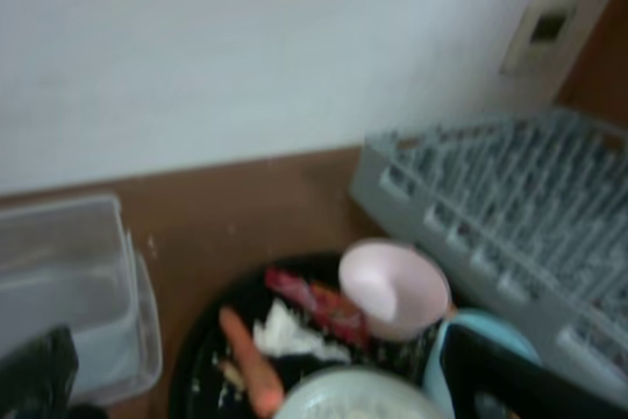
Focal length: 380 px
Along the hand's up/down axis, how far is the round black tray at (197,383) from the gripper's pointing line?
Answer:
Roughly 24.2 cm down.
